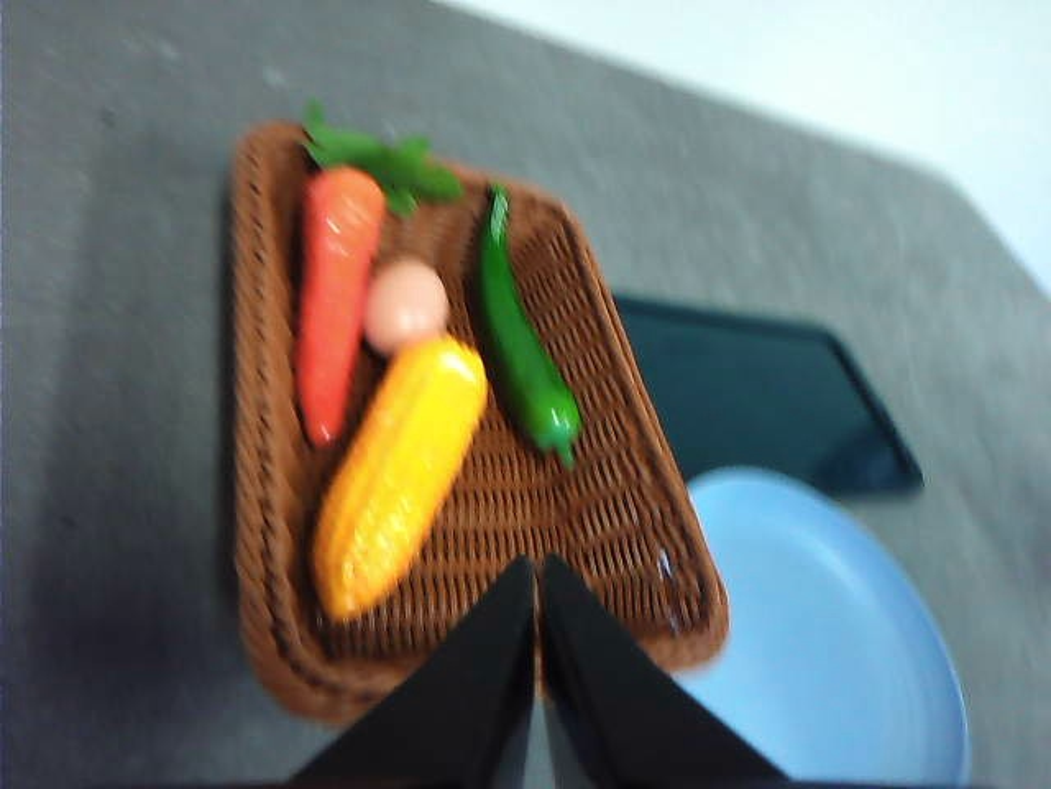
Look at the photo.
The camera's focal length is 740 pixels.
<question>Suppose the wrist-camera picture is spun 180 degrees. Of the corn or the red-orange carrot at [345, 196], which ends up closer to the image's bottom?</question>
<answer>the red-orange carrot</answer>
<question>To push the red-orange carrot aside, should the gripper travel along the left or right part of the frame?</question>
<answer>left</answer>
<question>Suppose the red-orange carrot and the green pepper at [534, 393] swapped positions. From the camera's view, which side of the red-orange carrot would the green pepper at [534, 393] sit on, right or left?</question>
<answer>left</answer>
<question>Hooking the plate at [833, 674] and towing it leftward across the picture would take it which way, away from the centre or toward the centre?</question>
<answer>toward the centre</answer>
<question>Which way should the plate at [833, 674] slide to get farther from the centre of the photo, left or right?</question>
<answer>right</answer>
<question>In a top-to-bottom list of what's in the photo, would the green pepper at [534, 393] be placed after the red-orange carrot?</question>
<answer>yes</answer>
